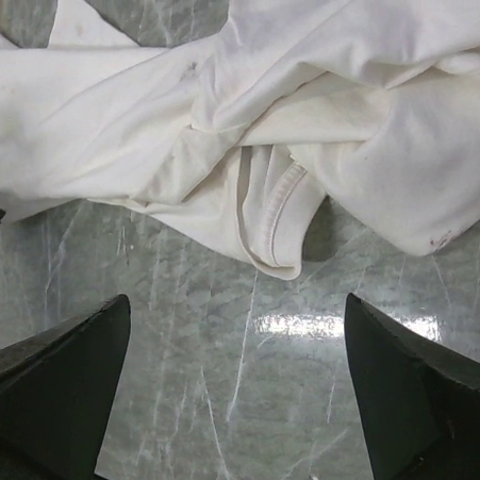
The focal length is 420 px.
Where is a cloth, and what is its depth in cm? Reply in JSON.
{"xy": [394, 106], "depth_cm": 19.8}
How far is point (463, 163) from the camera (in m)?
0.191
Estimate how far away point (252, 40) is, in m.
0.247
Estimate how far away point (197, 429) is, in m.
0.364
